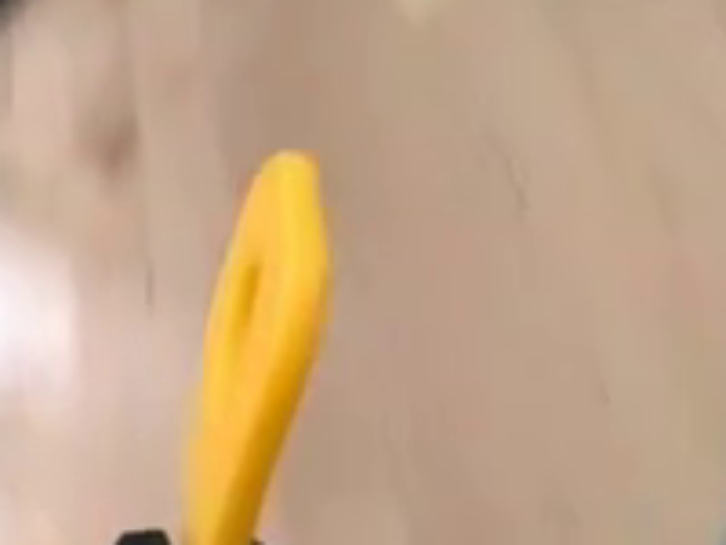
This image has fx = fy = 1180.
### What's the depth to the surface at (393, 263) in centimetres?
43.4 centimetres.

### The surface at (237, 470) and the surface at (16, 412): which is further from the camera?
I'd go with the surface at (16, 412).

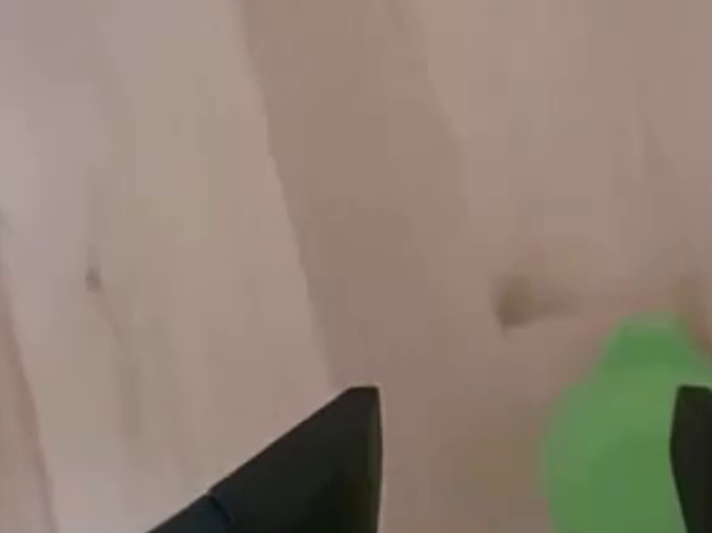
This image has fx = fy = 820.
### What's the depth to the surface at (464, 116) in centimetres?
20.2 centimetres.

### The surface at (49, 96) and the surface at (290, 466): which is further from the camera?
I'd go with the surface at (49, 96).

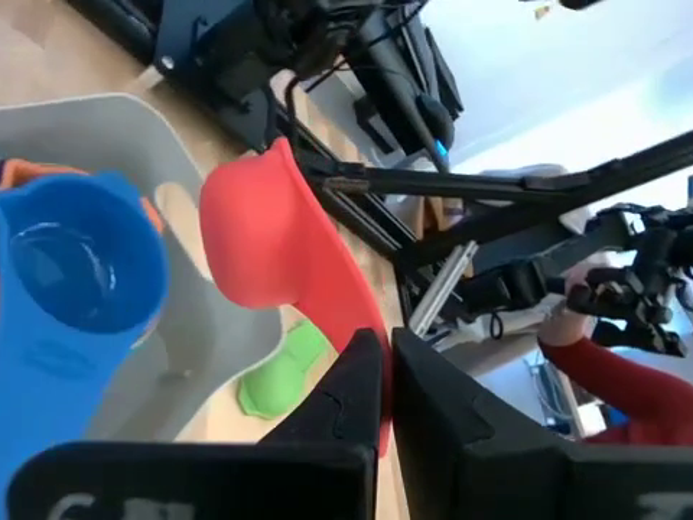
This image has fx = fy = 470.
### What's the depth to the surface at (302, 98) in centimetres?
56.5 centimetres.

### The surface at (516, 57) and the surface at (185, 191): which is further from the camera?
I'd go with the surface at (516, 57).

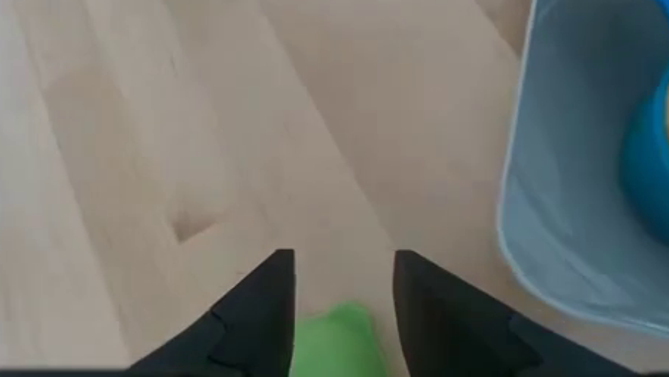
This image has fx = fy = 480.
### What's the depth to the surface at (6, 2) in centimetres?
30.3 centimetres.

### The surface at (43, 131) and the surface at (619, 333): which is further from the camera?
I'd go with the surface at (43, 131).

